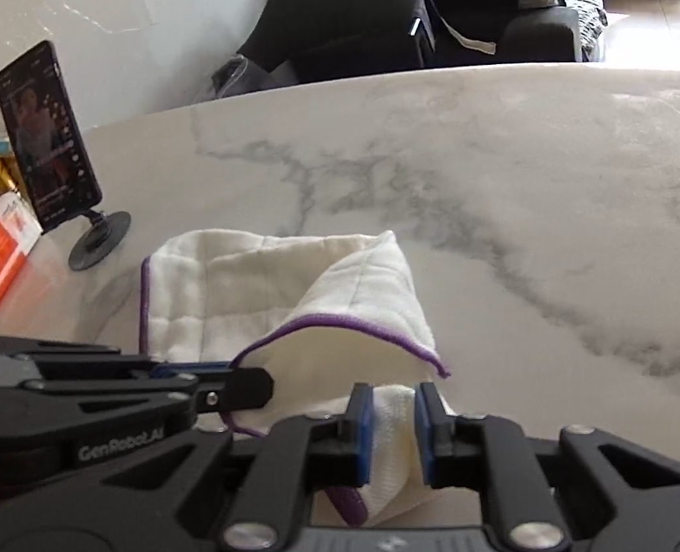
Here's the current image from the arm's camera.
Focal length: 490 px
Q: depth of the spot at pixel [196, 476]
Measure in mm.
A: 71
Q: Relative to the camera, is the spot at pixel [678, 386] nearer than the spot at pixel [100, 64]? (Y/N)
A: Y
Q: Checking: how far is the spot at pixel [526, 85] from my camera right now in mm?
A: 384
